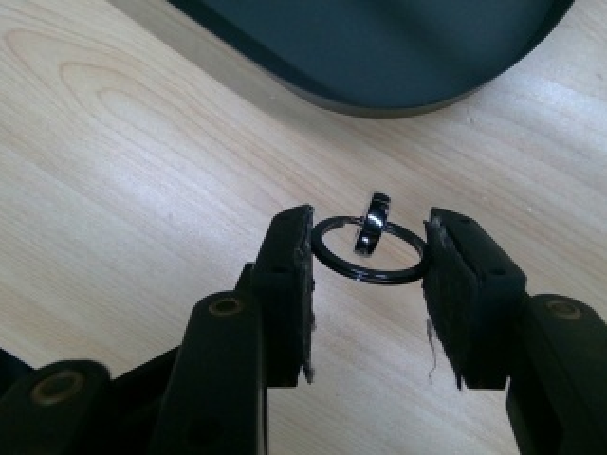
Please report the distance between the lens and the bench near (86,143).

203 millimeters.

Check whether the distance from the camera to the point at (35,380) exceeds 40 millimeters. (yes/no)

Yes.

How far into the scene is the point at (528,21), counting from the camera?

164 millimeters.

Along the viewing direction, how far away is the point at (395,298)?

187 millimeters.

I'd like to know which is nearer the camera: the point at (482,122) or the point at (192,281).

The point at (482,122).

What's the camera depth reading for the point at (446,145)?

176 millimeters.

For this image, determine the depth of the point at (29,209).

211 millimeters.

